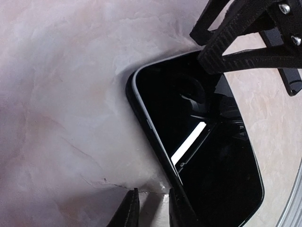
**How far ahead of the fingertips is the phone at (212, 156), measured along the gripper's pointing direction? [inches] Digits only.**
1.0

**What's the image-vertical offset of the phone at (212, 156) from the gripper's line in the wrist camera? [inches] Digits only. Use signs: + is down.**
-0.4

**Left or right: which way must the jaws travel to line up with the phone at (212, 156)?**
right

